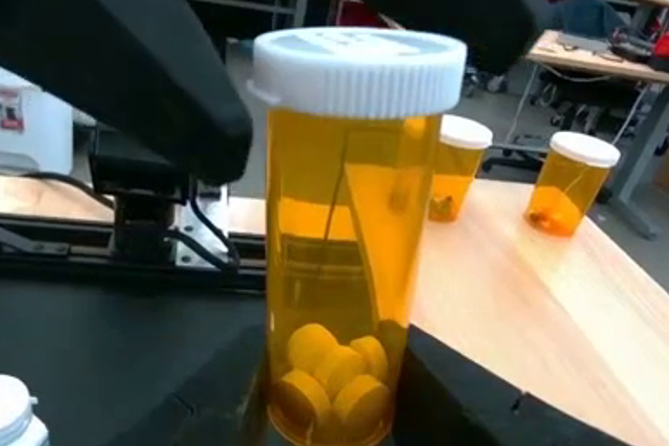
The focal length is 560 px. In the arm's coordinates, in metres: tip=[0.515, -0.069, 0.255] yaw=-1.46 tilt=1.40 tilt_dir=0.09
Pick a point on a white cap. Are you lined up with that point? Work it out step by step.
White cap: pixel (330, 72)
Going straight down, the gripper lands at: (323, 342)
Offset right in the image ≈ -0.011 m
Offset up in the image ≈ -0.021 m, after correcting for the viewing angle (in raw pixels, the point is above the landing spot)
Image right, in the arm's axes = (cos(yaw), sin(yaw)) = (cos(-1.46), sin(-1.46)) = (0.111, -0.994)
Image up, in the arm's axes = (-sin(yaw), cos(yaw)) = (0.994, 0.111)
Move = offset right × image right + offset up × image up = -0.011 × (0.111, -0.994) + (-0.021) × (0.994, 0.111) = (-0.022, 0.009) m
New position = tip + move = (0.515, -0.069) + (-0.022, 0.009) = (0.493, -0.060) m
Distance to move = √((-0.022)² + 0.009²) = 0.024 m
Lined up (within 0.02 m)? 0.024 ≥ 0.02, so no
